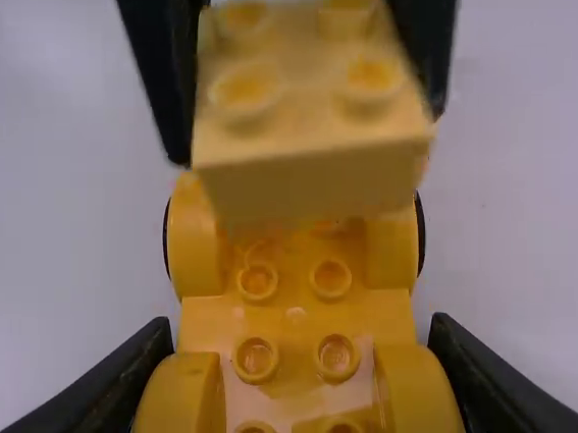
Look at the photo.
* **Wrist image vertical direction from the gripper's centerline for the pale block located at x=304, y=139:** Up.
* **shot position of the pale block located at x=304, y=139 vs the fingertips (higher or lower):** Higher.
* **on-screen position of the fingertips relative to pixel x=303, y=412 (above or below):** Above.
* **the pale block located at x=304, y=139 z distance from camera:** 5.5 centimetres.
